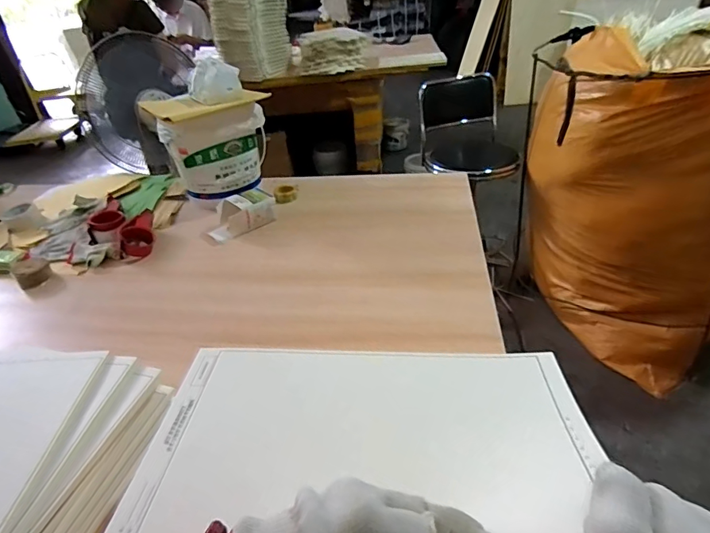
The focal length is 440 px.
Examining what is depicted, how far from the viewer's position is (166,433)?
15.35 inches

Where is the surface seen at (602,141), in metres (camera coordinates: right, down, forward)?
(0.716, -0.359, 1.382)

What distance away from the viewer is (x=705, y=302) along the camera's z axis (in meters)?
1.44

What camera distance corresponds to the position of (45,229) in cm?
112.6

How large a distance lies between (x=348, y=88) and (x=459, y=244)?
185.9cm

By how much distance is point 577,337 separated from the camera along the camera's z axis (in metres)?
1.71

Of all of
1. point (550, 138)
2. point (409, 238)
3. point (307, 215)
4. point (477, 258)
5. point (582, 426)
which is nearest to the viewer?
point (582, 426)

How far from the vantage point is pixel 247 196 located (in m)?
1.08

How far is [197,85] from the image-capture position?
3.534ft

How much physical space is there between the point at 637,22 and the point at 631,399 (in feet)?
3.90

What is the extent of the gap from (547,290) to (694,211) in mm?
586

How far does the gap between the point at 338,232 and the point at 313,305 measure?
24.3cm

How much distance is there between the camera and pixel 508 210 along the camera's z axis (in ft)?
7.76

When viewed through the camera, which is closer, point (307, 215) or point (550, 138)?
point (307, 215)

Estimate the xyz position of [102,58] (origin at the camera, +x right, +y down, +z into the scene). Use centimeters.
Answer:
(-97.9, -79.8, 167.1)

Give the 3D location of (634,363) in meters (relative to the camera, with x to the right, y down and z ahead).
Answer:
(0.950, 0.337, 1.567)

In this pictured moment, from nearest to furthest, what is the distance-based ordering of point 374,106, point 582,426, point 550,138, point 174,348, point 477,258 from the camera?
point 582,426, point 174,348, point 477,258, point 550,138, point 374,106

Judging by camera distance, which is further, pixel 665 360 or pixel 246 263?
pixel 665 360

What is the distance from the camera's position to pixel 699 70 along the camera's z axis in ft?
3.87

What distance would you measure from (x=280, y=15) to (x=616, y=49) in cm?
182.9

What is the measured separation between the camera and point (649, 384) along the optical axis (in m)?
1.52

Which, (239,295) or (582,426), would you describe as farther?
(239,295)

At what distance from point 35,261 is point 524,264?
1774 mm
